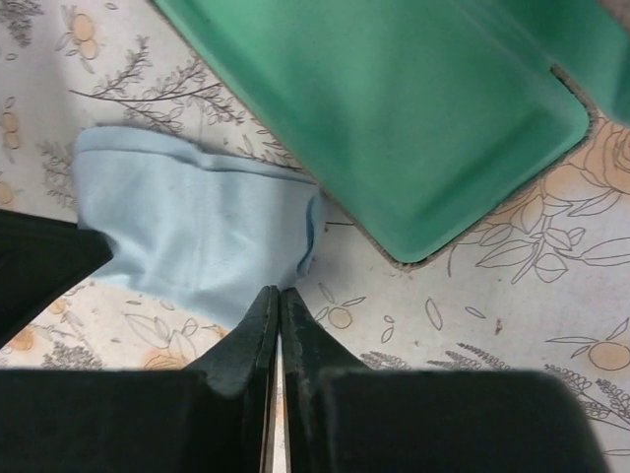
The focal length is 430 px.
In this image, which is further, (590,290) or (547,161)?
(590,290)

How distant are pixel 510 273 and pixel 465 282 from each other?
1.4 cm

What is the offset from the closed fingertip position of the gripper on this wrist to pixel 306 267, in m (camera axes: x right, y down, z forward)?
(0.009, -0.008, 0.015)

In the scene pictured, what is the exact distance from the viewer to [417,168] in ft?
0.460

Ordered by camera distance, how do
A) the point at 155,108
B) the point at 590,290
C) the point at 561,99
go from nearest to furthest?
the point at 561,99
the point at 590,290
the point at 155,108

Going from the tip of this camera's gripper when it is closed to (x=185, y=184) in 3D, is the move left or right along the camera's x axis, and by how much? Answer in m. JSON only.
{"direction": "left", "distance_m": 0.038}

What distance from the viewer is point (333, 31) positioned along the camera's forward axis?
134mm

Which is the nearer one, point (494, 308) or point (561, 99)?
point (561, 99)

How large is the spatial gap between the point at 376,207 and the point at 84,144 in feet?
0.402

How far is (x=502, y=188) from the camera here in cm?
12.3

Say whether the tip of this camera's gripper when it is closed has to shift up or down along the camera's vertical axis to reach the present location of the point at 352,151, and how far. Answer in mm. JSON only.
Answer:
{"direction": "up", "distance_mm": 48}

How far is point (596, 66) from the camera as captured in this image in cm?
10.3

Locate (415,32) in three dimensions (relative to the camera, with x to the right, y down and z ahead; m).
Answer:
(0.029, -0.060, 0.128)

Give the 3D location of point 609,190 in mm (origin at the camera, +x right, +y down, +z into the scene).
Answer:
(85, -13, 130)

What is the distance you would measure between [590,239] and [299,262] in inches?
3.70

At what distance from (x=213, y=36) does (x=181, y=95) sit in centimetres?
2.7

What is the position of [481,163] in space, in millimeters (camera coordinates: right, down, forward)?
(50, -22, 134)

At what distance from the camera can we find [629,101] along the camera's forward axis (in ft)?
0.314

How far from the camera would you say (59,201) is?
0.616 ft

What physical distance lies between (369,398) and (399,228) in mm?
111

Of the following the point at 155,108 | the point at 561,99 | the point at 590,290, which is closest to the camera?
the point at 561,99

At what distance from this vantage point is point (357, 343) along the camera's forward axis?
0.169m

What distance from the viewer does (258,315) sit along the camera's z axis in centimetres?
11.0

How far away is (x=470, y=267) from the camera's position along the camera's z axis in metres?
0.148

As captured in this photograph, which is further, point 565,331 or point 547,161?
point 565,331

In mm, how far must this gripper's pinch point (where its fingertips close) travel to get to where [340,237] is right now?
30

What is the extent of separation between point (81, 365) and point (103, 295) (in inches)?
2.07
